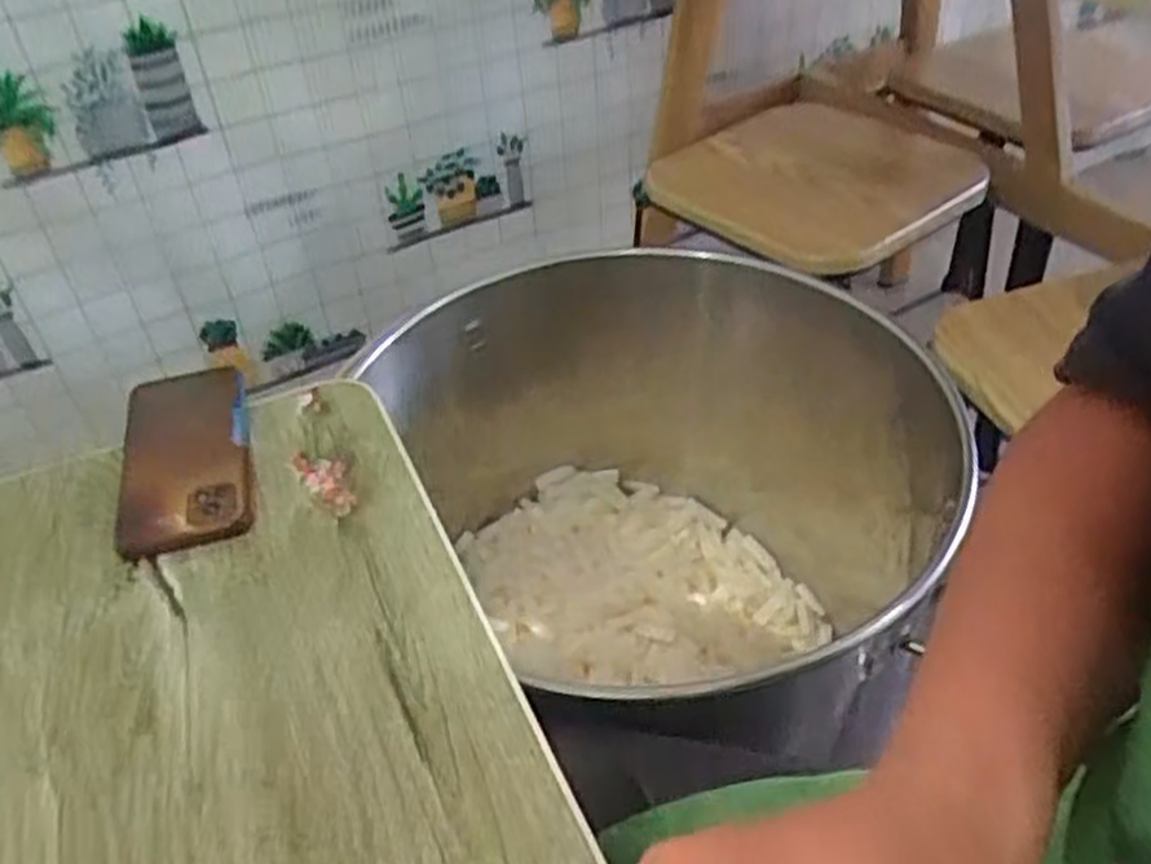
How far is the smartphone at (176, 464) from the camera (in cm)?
62.5
